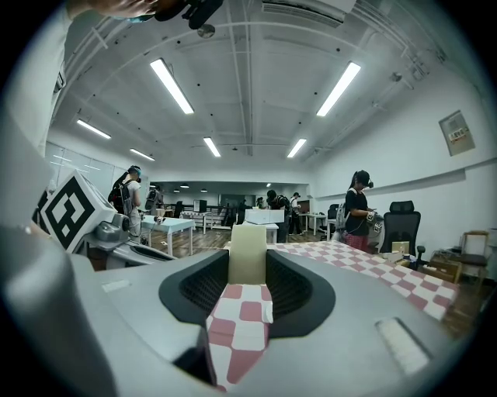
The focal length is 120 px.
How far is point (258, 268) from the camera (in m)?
0.08
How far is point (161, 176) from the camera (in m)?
4.98
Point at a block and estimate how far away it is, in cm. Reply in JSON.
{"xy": [247, 253], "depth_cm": 8.5}
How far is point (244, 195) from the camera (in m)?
5.36
